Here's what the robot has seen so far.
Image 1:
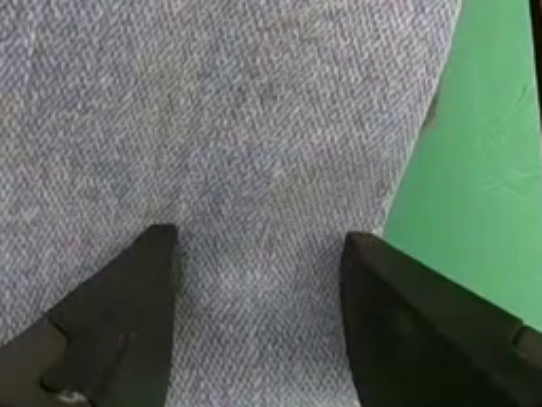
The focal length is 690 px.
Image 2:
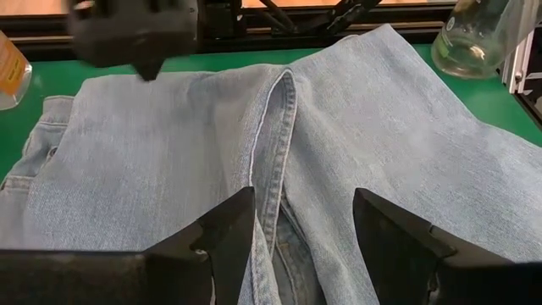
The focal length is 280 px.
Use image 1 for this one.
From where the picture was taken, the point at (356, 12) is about 4.3 inches away.
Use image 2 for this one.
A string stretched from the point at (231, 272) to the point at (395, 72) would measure 13.1 inches.
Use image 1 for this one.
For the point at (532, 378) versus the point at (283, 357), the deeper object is the point at (283, 357).
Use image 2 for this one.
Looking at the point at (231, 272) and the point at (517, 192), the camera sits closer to the point at (231, 272).
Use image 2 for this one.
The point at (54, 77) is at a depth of 12.7 inches.
